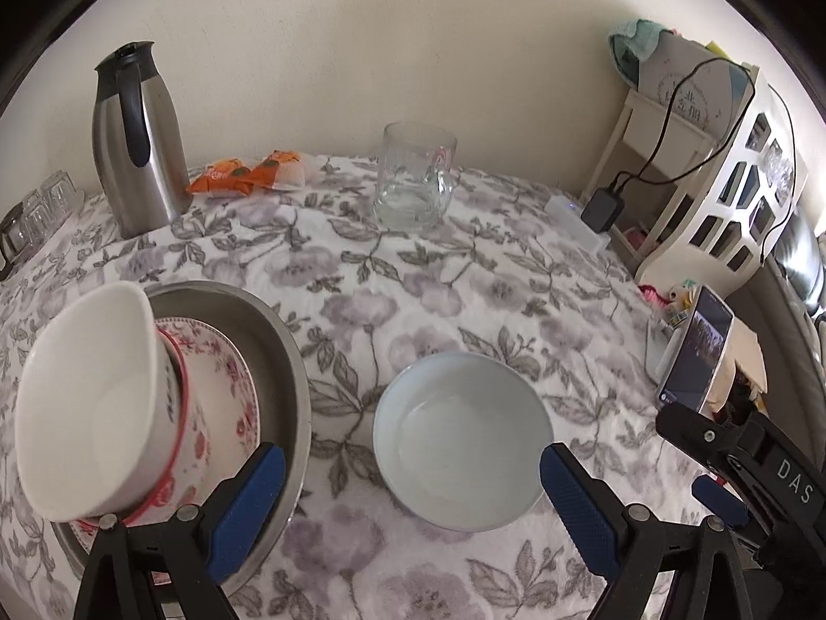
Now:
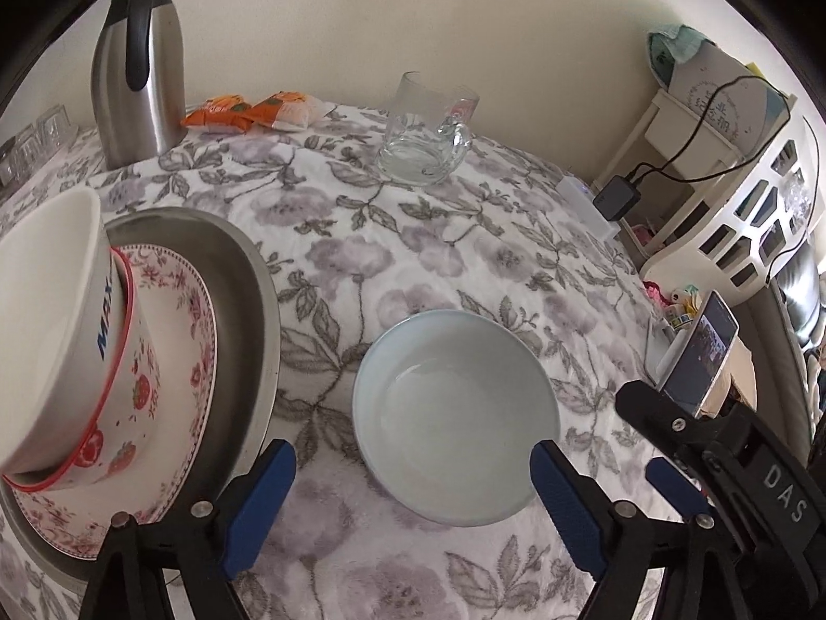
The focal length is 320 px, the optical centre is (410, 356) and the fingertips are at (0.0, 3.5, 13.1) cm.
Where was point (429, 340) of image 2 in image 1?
[434, 380]
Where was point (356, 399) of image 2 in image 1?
[375, 435]
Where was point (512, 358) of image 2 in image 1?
[509, 388]
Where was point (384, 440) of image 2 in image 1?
[403, 467]
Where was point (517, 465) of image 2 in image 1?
[524, 478]
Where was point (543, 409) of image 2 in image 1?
[540, 429]
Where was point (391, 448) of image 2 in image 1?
[410, 474]
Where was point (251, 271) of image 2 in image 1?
[277, 336]
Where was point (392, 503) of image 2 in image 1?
[415, 520]
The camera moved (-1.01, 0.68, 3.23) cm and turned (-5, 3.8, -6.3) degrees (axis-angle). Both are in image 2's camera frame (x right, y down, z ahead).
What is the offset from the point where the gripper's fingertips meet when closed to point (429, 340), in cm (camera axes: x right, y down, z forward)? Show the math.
Match in image 1: (434, 380)
Lens distortion: small
With the camera's turn undone = (434, 380) rotated by (5, -3.8, 6.3) degrees = (411, 353)
Shift in x = 411 - 429 = -18 px
Pixels from centre = 411 - 410 = 1 px
Depth = (focal length * move right - pixels from centre * move ahead) / shift = (320 * (-1.01) - 1 * 3.23) / (-18) = (-323.2 - 3.23) / (-18) = -326.43 / (-18) = 18.1 cm
Right of the camera = (x - centre x) * depth / focal length = (429 - 410) * 18.1 / 320 = 1.1 cm
Down from the camera = (y - centre y) * depth / focal length = (340 - 356) * 18.1 / 320 = -0.9 cm
Offset = (right, down, depth) - fingertips = (1.1, -0.9, 18.1) - (0.0, 3.5, 13.1) = (1.1, -4.4, 5.0) cm
Would closing now pinch that exact spot? no
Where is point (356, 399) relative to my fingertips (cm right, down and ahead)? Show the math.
Match in image 1: (375, 435)
Lens distortion: small
With the camera's turn undone = (375, 435) rotated by (5, -3.8, 6.3) degrees = (347, 401)
Shift in x = 347 - 356 = -9 px, too small to triangulate
Depth ~ 14.1 cm
Right of the camera = (x - centre x) * depth / focal length = (356 - 410) * 14.1 / 320 = -2.4 cm
Down from the camera = (y - centre y) * depth / focal length = (399 - 356) * 14.1 / 320 = 1.9 cm
Offset = (right, down, depth) - fingertips = (-2.4, 1.9, 14.1) - (0.0, 3.5, 13.1) = (-2.4, -1.6, 1.0) cm
Would closing now pinch that exact spot? maybe
